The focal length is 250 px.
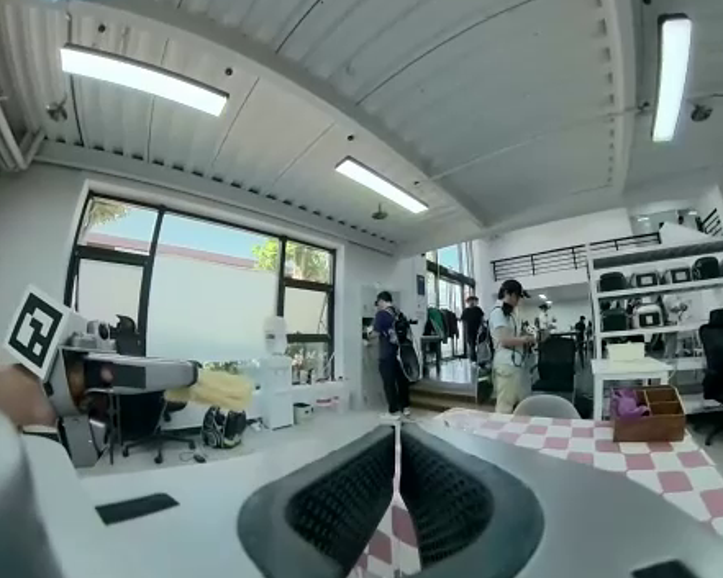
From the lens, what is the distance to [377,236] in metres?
4.522

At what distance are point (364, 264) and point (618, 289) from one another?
368.8 centimetres

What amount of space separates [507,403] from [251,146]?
3445 millimetres

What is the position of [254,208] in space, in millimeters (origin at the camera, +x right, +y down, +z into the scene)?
(-1391, -1038, 3103)

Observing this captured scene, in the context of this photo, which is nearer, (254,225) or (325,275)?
(254,225)

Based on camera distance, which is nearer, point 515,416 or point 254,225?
point 515,416

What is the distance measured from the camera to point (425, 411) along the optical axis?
3355mm

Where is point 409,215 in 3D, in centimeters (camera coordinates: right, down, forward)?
(70.1, -112.8, 364.3)

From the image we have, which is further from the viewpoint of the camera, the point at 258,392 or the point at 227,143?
the point at 258,392

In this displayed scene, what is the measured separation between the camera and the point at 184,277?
2829 millimetres

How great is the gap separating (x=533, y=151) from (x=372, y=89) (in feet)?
5.598

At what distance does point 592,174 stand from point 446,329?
4.089 meters

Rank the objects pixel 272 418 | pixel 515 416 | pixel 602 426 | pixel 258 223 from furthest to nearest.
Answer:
pixel 258 223
pixel 272 418
pixel 515 416
pixel 602 426

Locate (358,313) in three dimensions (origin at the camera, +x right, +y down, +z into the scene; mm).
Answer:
(-52, 355, 3591)

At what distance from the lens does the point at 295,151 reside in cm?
234.5

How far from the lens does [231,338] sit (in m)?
3.137

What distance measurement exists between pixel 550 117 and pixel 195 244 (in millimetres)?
4071

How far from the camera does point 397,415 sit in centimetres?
312.4

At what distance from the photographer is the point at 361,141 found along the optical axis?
2199 millimetres

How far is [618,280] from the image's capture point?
1.803 meters

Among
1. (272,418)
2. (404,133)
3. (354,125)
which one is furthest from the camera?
(272,418)

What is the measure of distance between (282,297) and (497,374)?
9.873ft

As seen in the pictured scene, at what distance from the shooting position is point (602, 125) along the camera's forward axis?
1396mm
